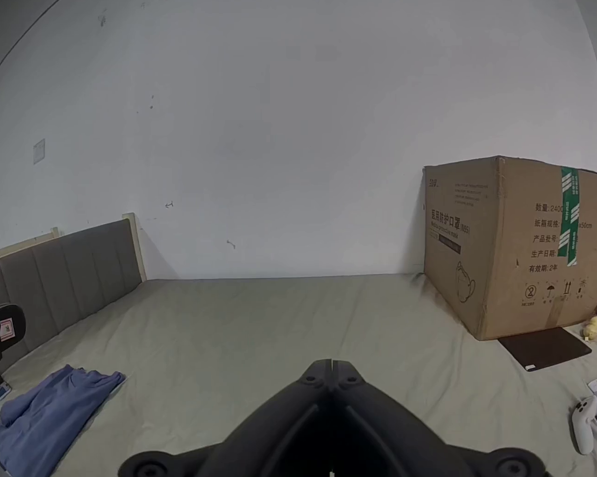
[INFO] closest between the point at (254, 257) and the point at (239, 369): The point at (239, 369).
[INFO] measured depth of the point at (419, 331): 656 mm.
[INFO] closer to viewer the point at (182, 79) vs the point at (525, 372): The point at (525, 372).
[INFO] 3D distance between the point at (254, 257) and the point at (525, 372): 1120 mm.
[INFO] the point at (376, 113) depth from viewpoint: 1049 mm.
[INFO] estimated depth of the point at (440, 150): 1061 mm.
